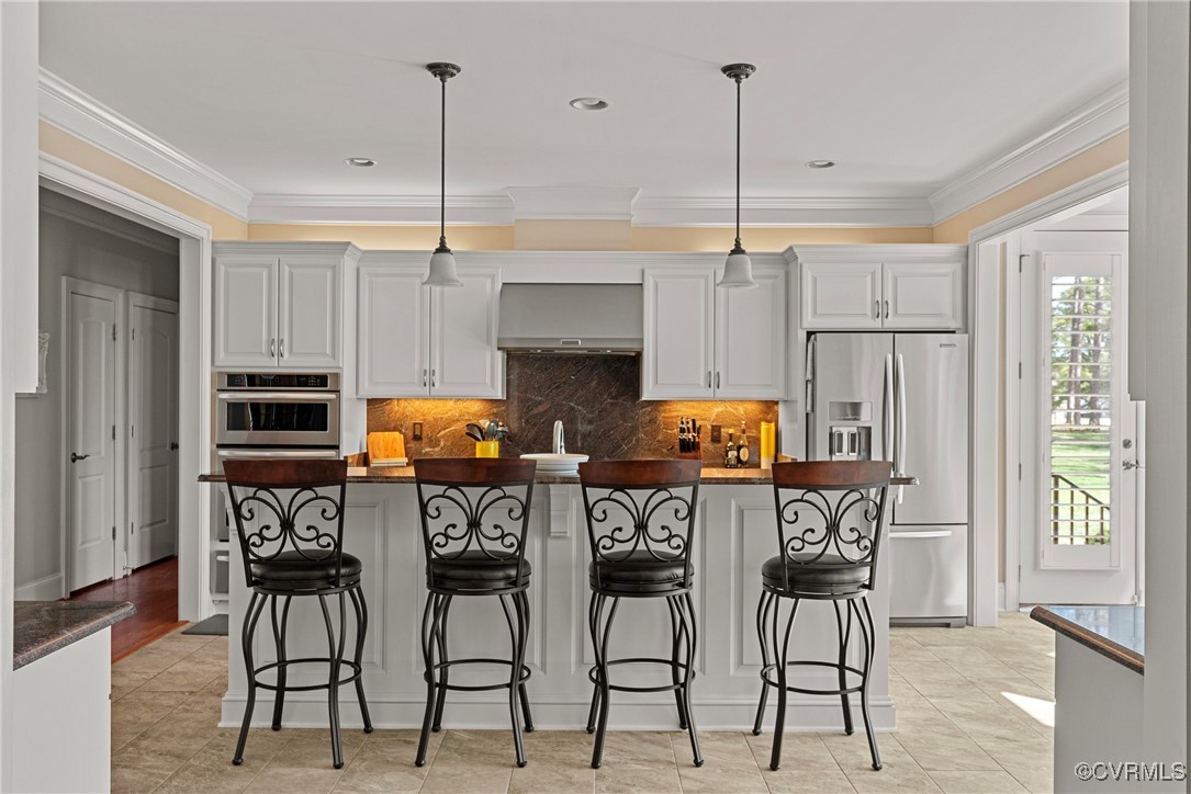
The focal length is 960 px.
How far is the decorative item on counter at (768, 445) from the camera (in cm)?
624.2
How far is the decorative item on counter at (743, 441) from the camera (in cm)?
638.0
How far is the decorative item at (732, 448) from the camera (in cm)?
635.0
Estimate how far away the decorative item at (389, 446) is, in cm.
631.8
